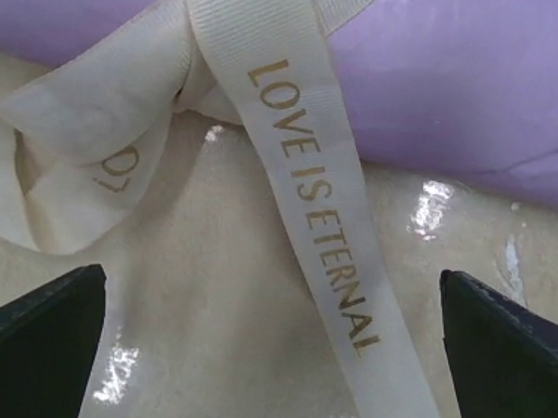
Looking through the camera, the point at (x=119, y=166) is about 14.7 cm away.
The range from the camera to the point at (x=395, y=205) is 18.8 cm.
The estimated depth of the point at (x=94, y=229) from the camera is 17.4 cm.
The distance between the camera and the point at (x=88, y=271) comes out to 14.2 cm.
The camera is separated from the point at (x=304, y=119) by 14.1 cm.
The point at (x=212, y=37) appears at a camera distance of 12.0 cm.
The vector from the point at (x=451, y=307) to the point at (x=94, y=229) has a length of 10.4 cm.
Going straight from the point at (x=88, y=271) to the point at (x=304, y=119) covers 6.4 cm.
